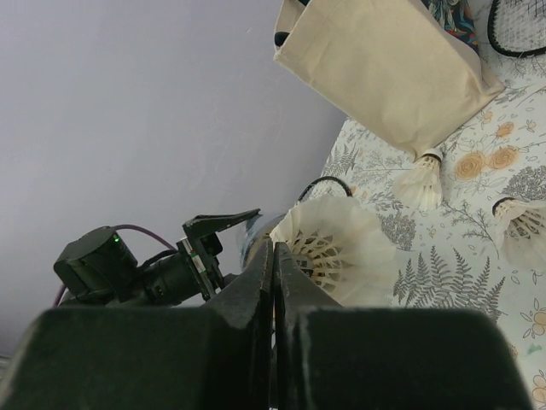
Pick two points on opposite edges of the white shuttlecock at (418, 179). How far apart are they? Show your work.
True size ≈ 5.4 cm
Edges: (395, 179), (439, 180)
Size in the image = √((439 - 395)² + (180 - 179)²) = 44 px
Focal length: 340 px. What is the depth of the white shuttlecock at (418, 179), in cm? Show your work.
Depth = focal length × true size / size in the image = 340 × 5.4 / 44 = 41.7 cm
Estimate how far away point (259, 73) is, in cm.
73.2
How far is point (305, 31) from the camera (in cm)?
39.8
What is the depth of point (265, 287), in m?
0.10
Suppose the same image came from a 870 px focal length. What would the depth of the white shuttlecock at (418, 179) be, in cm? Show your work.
Depth = focal length × true size / size in the image = 870 × 5.4 / 44 = 106.8 cm
